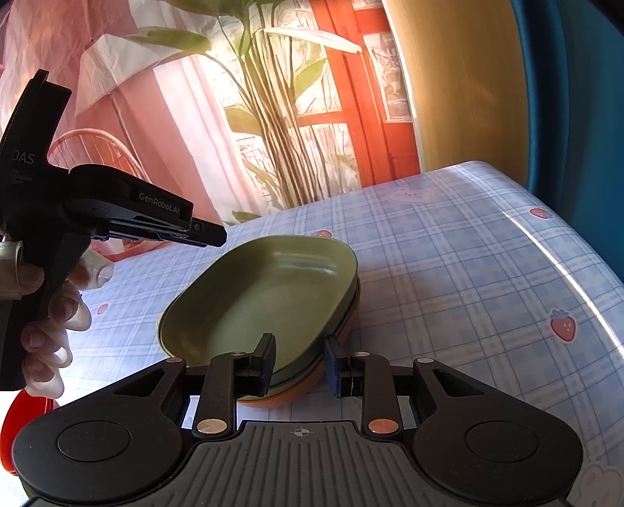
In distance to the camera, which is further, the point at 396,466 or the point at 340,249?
the point at 340,249

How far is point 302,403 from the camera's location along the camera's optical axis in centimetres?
19.0

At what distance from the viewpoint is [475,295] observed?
20.7 cm

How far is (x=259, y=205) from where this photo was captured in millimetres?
543

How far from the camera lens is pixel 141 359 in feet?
0.901

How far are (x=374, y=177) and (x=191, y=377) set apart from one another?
45.1 centimetres

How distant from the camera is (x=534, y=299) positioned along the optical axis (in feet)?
0.589

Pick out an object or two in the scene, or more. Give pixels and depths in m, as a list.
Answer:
- green dish (265, 296): 0.242 m
- blue checked tablecloth (449, 273): 0.235 m
- orange dish (296, 394): 0.174 m

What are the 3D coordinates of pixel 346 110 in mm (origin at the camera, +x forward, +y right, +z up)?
(401, 74, 253)

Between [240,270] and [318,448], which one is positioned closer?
[318,448]

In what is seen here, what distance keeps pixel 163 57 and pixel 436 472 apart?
57.1cm

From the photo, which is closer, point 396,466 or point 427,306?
point 396,466

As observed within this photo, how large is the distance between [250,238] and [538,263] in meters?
0.351

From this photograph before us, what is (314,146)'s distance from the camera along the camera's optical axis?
0.450 metres

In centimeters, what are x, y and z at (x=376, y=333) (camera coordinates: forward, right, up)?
(21.6, 6.0, -4.6)

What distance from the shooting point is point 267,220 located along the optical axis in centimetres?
43.8

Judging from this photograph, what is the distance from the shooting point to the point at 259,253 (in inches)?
11.12

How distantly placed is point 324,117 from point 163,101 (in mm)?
284
